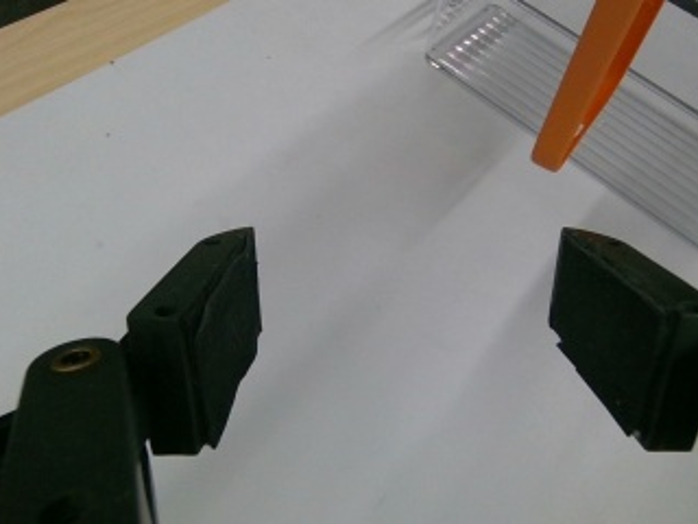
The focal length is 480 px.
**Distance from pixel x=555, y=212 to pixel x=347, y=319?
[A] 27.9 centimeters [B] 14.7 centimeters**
B

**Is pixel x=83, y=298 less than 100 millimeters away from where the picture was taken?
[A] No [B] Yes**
A

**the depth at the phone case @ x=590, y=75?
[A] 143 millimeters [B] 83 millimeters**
A

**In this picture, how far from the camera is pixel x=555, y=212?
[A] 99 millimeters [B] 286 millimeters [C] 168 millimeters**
B

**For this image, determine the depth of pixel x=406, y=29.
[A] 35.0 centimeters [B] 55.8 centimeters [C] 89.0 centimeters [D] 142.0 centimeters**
A

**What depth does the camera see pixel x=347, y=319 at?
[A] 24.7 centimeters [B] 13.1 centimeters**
A

